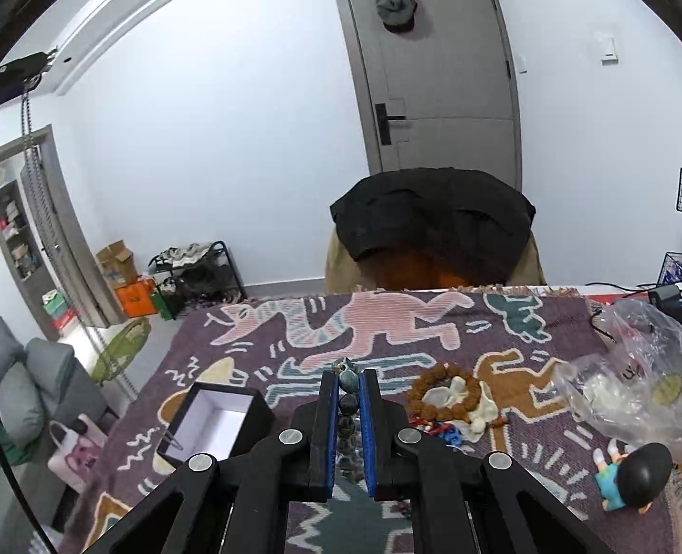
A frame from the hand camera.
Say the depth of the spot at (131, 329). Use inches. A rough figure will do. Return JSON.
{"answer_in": 82}
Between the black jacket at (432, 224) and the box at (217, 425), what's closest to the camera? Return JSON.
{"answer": "box"}
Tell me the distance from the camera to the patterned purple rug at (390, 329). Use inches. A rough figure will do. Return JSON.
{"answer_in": 18}
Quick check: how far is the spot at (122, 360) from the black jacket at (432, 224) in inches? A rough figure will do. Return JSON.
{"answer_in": 89}
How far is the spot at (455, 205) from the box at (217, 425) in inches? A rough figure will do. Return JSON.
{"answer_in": 25}
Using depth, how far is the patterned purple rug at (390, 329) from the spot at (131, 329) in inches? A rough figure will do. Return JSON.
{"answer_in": 100}
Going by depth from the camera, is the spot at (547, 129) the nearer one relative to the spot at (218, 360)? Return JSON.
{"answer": false}
